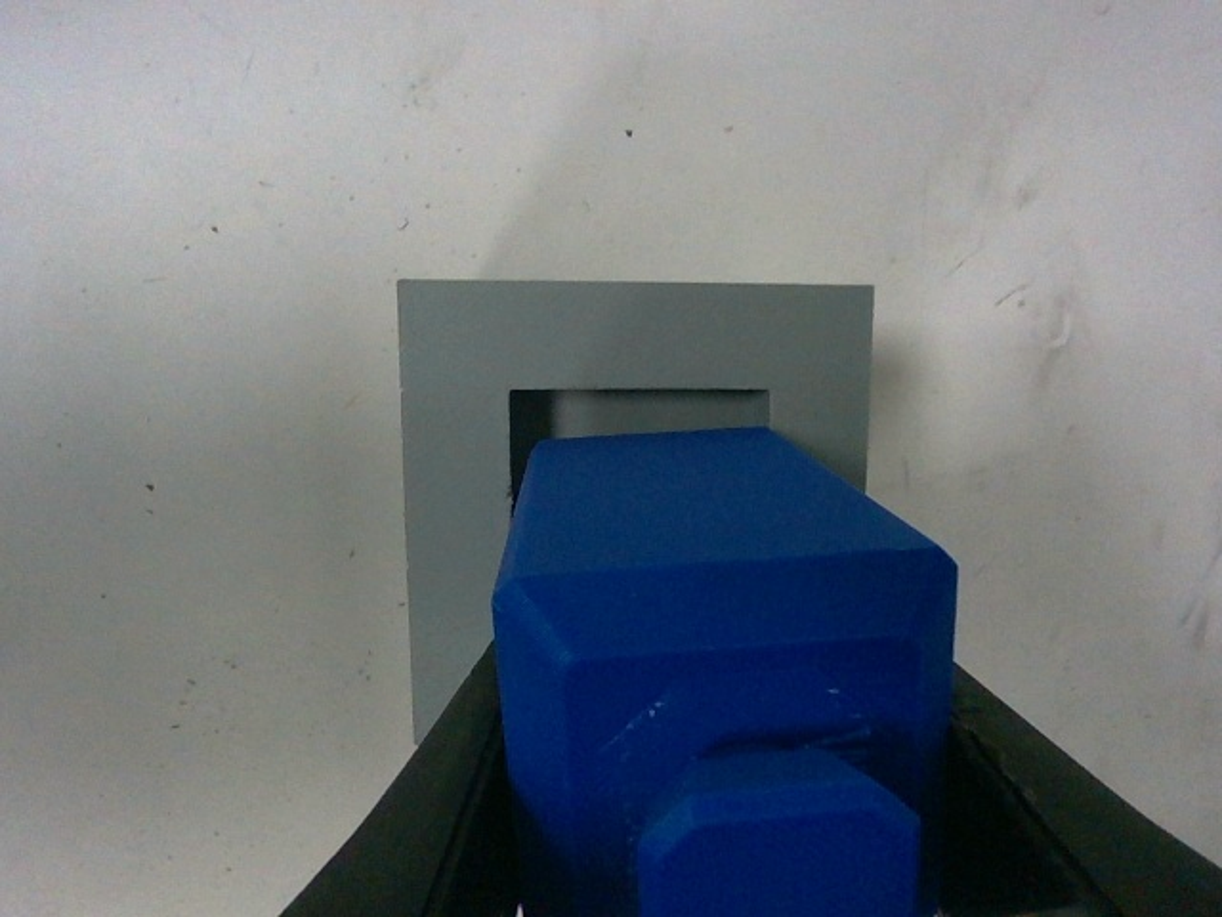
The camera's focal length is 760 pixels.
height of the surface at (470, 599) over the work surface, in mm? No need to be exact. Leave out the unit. 80
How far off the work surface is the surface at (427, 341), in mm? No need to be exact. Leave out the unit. 80
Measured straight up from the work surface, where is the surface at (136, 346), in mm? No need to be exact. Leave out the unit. 0
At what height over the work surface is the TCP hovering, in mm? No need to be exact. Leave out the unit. 130
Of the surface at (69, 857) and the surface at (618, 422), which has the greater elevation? surface at (618, 422)
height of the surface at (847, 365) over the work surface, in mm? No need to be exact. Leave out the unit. 80
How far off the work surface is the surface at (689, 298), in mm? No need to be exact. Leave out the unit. 80
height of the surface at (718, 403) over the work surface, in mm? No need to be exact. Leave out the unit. 69
